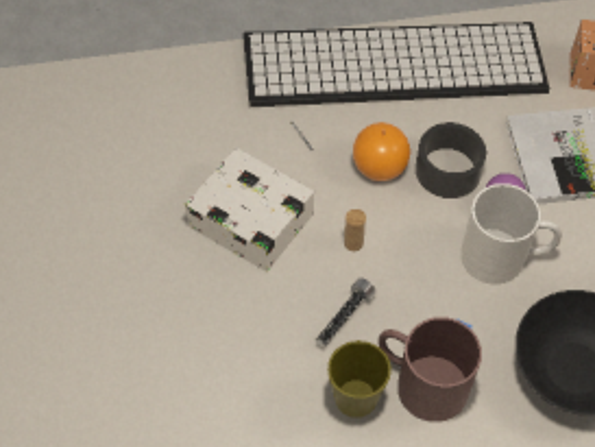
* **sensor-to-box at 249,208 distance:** 130 cm.
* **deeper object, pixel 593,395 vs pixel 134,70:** Pixel 134,70.
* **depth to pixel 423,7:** 281 cm.
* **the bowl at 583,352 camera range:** 124 cm.
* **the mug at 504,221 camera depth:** 132 cm.
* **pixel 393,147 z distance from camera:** 133 cm.
